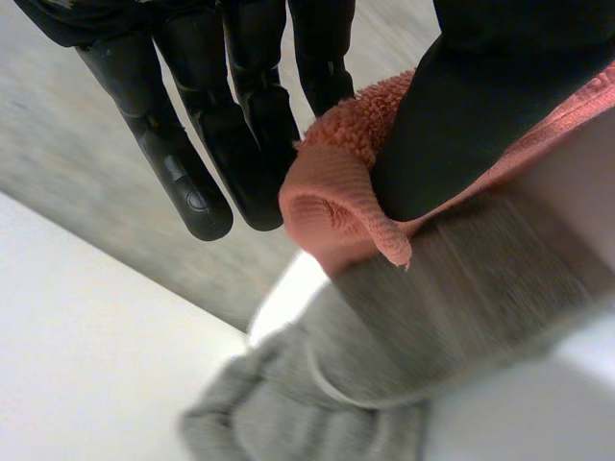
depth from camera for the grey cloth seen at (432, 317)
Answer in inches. 10.0 inches or so.
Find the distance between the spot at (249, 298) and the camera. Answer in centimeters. It's 67.2 centimeters away.
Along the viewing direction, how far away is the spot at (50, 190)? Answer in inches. Approximately 22.2 inches.
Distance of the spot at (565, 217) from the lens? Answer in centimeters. Somewhere near 24.6 centimeters.
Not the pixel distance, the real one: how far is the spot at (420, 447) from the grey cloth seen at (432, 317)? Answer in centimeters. The distance is about 8.1 centimeters.
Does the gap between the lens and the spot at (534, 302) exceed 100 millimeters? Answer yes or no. yes
